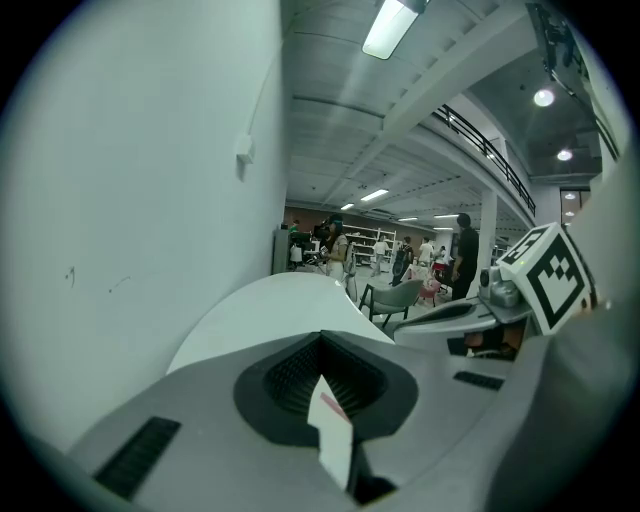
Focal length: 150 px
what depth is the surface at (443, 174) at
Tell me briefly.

It's 238 centimetres away.

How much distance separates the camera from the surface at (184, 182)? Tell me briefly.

That's 25 centimetres.

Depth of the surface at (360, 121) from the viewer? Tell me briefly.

That's 138 centimetres.

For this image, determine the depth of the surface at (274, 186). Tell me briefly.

The camera is 127 centimetres from the surface at (274, 186).

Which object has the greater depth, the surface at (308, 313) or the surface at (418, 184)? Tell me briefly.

I'd go with the surface at (418, 184).

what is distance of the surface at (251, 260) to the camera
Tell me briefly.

Maybe 87 centimetres.

